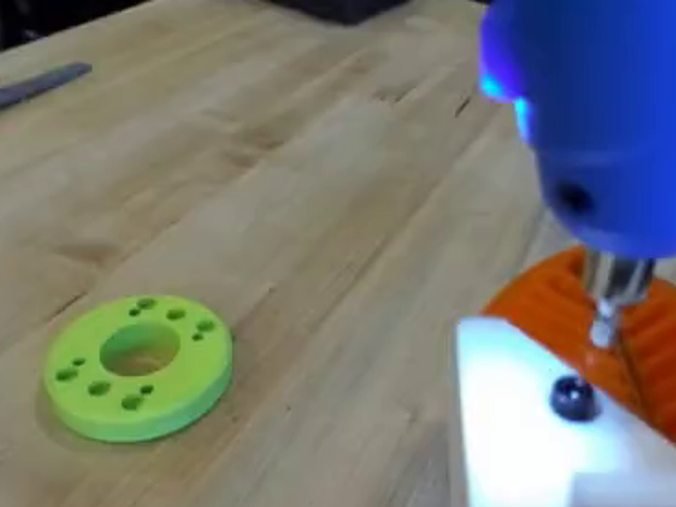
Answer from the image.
Prompt: the depth at the green disc seen at (x=139, y=365)? Round it.
Response: 0.37 m.

Prompt: Is the spot at (x=280, y=148) further away from the camera than the spot at (x=286, y=437)? Reply YES or NO.
Response: YES.

Prompt: Could you check if the spot at (x=428, y=262) is closer to the camera than 0.34 m? Reply YES or NO.
Response: NO.

Prompt: Does the spot at (x=385, y=188) or the spot at (x=358, y=59) sit farther from the camera?
Response: The spot at (x=358, y=59).

Prompt: What's farther from the viewpoint: the spot at (x=205, y=181) or the spot at (x=328, y=500)?
Response: The spot at (x=205, y=181).

